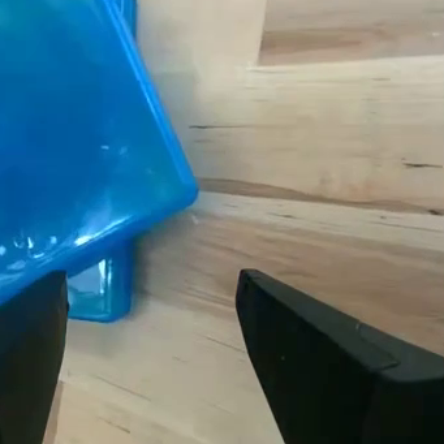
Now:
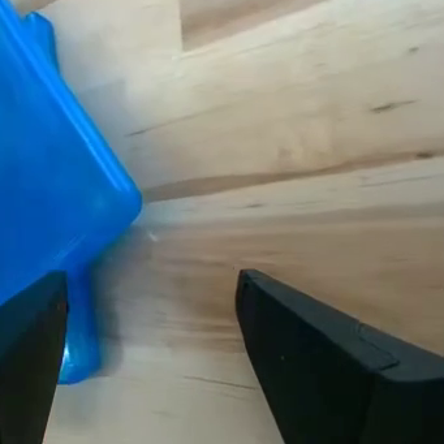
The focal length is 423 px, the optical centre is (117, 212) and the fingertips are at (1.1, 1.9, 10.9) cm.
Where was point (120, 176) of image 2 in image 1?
[184, 169]
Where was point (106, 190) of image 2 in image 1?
[167, 178]
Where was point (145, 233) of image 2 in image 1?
[188, 215]
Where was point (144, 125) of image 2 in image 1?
[209, 122]
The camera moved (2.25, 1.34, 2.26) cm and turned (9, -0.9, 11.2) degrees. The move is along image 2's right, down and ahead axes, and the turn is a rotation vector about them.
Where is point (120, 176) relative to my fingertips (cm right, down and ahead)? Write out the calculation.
Match in image 1: (184, 169)
Lens distortion: small
Corrected for the turn = (184, 169) rotated by (-9, 0.9, -11.2) degrees = (187, 222)
Disparity in x = 187 - 120 = 67 px
Pixels from centre = 187 - 117 = 70 px
Depth = (focal length · move right - pixels from centre · move ahead) / disparity = (423 · 2.25 - 70 · 2.26) / 67 = (951.75 - 158.2) / 67 = 793.55 / 67 = 11.8 cm
Right of the camera = (x - centre x) · depth / focal length = (120 - 117) · 11.8 / 423 = 0.1 cm
Down from the camera = (y - centre y) · depth / focal length = (176 - 212) · 11.8 / 423 = -1.0 cm
From the fingertips = (right, down, depth) - fingertips = (0.1, -1.0, 11.8) - (1.1, 1.9, 10.9) = (-1.0, -2.9, 0.9) cm
Between the fingers? no
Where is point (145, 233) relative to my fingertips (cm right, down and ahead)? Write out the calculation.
Match in image 1: (188, 215)
Lens distortion: small
Corrected for the turn = (188, 215) rotated by (-9, 0.9, -11.2) degrees = (201, 267)
Disparity in x = 201 - 145 = 56 px
Pixels from centre = 201 - 117 = 84 px
Depth = (focal length · move right - pixels from centre · move ahead) / disparity = (423 · 2.25 - 84 · 2.26) / 56 = (951.75 - 189.84) / 56 = 761.91 / 56 = 13.6 cm
Right of the camera = (x - centre x) · depth / focal length = (145 - 117) · 13.6 / 423 = 0.9 cm
Down from the camera = (y - centre y) · depth / focal length = (233 - 212) · 13.6 / 423 = 0.7 cm
From the fingertips = (right, down, depth) - fingertips = (0.9, 0.7, 13.6) - (1.1, 1.9, 10.9) = (-0.2, -1.2, 2.7) cm
Between the fingers? no
